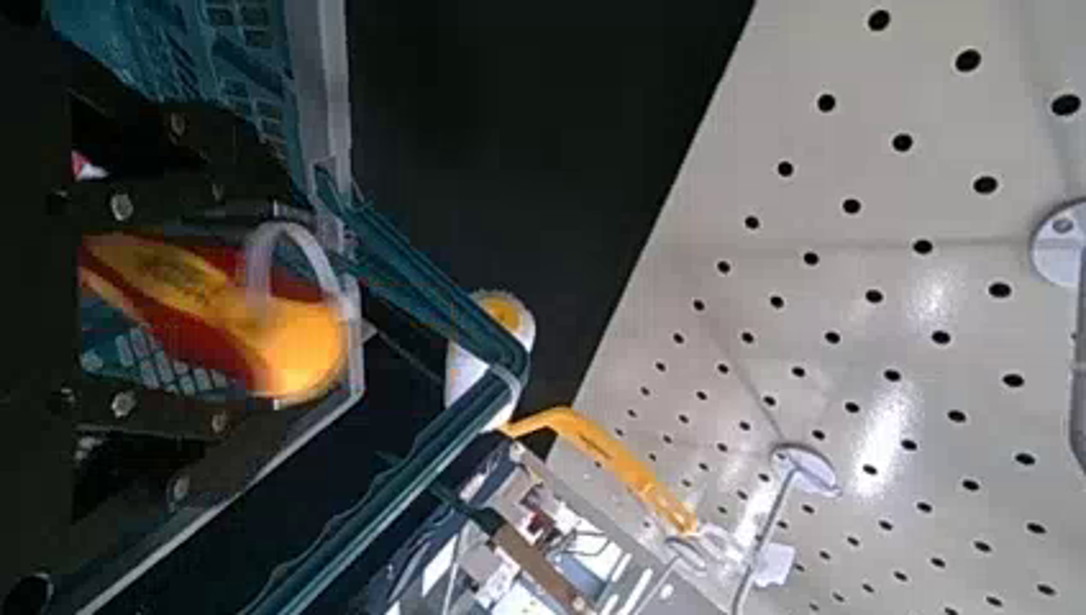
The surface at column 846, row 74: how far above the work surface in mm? About 15 millimetres.
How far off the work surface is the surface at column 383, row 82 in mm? About 0 millimetres.
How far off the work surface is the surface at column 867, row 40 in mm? About 15 millimetres.
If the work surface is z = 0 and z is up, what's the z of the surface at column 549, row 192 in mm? About 0 millimetres.
